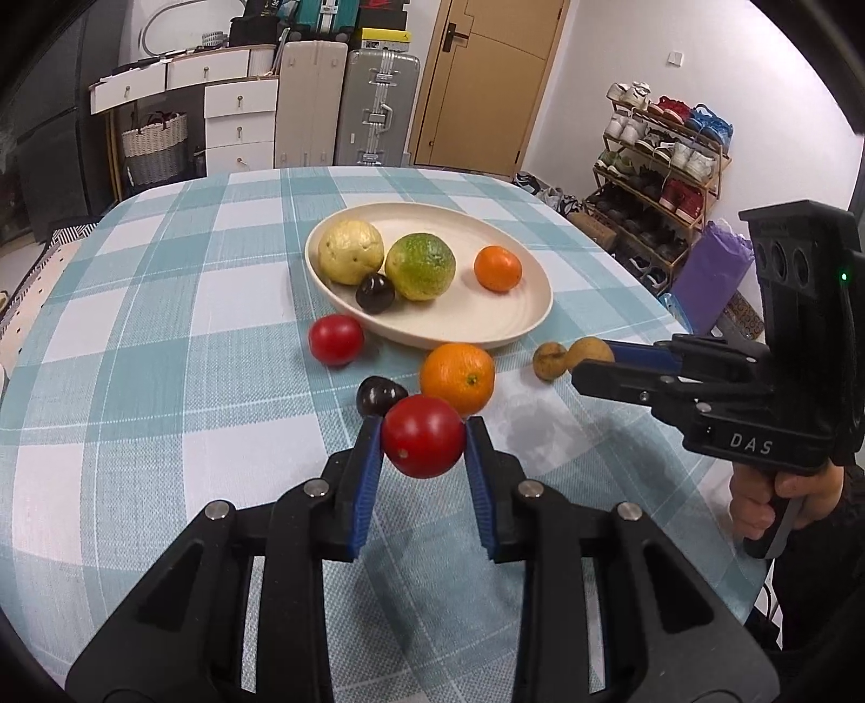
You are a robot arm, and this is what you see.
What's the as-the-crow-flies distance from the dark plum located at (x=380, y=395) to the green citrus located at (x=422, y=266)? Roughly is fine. 0.09 metres
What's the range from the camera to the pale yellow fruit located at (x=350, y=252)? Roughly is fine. 0.21 metres
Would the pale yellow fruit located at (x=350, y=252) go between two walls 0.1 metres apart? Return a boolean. true
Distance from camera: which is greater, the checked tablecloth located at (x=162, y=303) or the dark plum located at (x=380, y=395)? the checked tablecloth
